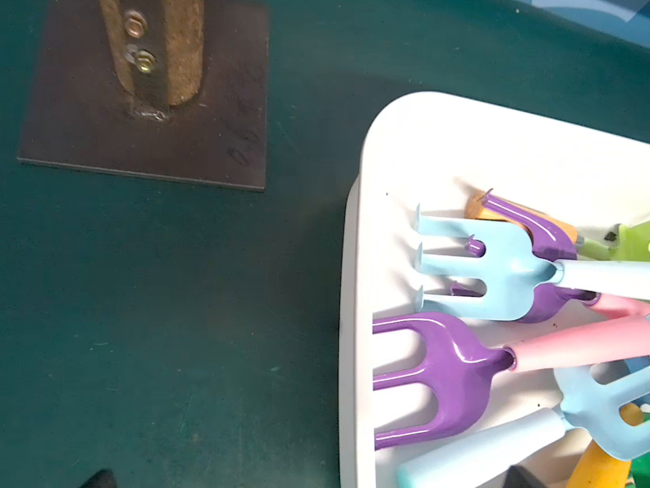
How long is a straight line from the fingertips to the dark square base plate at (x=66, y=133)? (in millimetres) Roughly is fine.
I'd put it at 225 mm.

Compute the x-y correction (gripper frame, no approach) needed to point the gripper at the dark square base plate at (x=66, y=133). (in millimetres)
Shift 144 mm to the left and 41 mm up.

